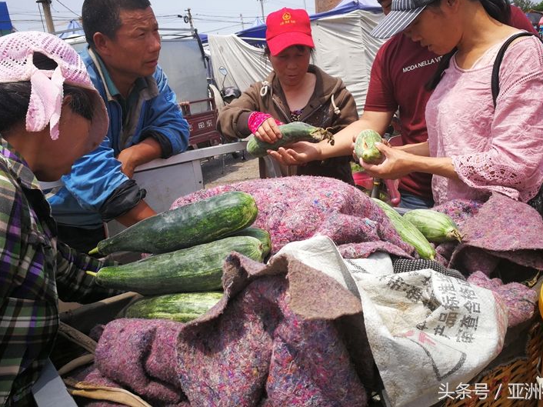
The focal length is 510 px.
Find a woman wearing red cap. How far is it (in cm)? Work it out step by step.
Pixel: (292, 95)
Opposite edges: (277, 11), (308, 174)
Apparent size = sqrt((308 - 277)^2 + (174 - 11)^2) = 166 px
Physical size: about 64.2 cm
Distance from the camera = focal length * physical size / apparent size = 510 * 64.2 / 166 = 197.2 cm
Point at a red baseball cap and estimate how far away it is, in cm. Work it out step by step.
Pixel: (288, 29)
Opposite edges: (265, 38), (309, 21)
Apparent size = sqrt((309 - 265)^2 + (38 - 21)^2) = 47 px
Physical size: about 17.7 cm
Distance from the camera = focal length * physical size / apparent size = 510 * 17.7 / 47 = 192.1 cm
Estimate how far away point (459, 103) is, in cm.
137.2
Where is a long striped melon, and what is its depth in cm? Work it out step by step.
Pixel: (179, 268)
Opposite edges: (99, 285), (262, 249)
Apparent size = sqrt((262 - 99)^2 + (285 - 249)^2) = 167 px
Physical size: about 36.0 cm
Distance from the camera = focal length * physical size / apparent size = 510 * 36.0 / 167 = 109.9 cm
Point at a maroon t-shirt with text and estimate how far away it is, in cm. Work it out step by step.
Pixel: (410, 91)
Opposite edges: (399, 187), (511, 5)
Apparent size = sqrt((511 - 399)^2 + (187 - 5)^2) = 214 px
Physical size: about 73.5 cm
Distance from the camera = focal length * physical size / apparent size = 510 * 73.5 / 214 = 175.2 cm
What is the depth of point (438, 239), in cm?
125.3
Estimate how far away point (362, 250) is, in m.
1.01
